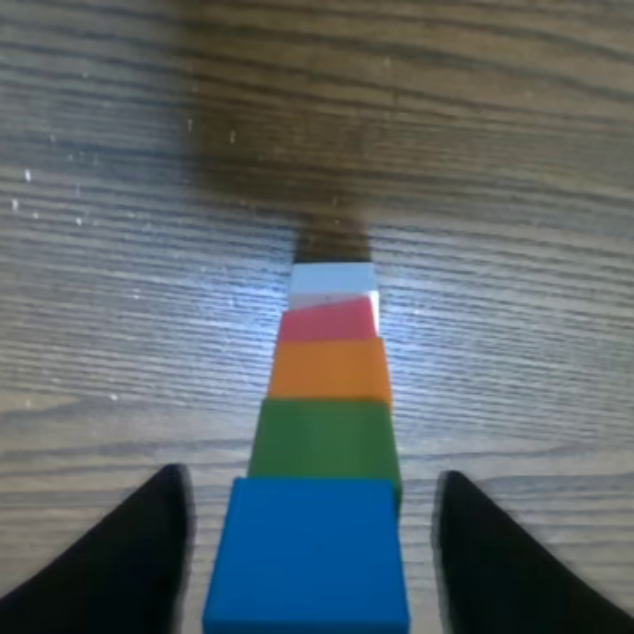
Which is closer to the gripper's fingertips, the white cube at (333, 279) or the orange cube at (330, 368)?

the orange cube

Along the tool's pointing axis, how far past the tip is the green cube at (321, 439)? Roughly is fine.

0.01 metres

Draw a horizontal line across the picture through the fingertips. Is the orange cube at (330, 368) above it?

yes

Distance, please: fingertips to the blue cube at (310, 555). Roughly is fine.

0.02 metres

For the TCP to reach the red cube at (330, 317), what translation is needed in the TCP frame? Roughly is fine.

0.00 metres right, 0.00 metres up, 0.06 metres forward

